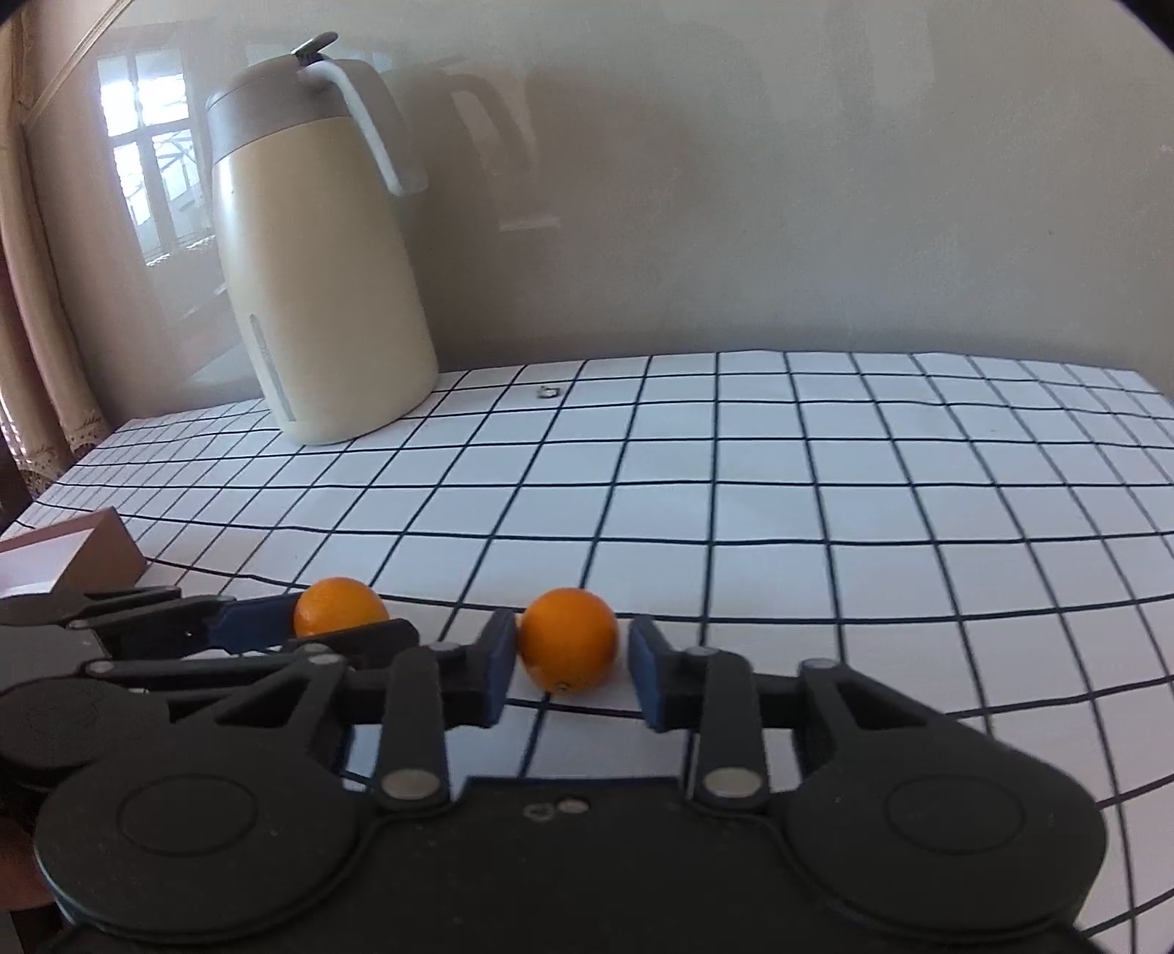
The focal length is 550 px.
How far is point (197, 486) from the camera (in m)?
0.350
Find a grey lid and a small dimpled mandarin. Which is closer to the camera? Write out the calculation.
Grey lid: pixel (263, 100), depth ≈ 22.6 cm
Small dimpled mandarin: pixel (569, 634), depth ≈ 13.9 cm
Compare the depths: 13.9 < 22.6
Answer: small dimpled mandarin
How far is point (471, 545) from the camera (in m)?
0.238
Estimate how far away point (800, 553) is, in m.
0.198
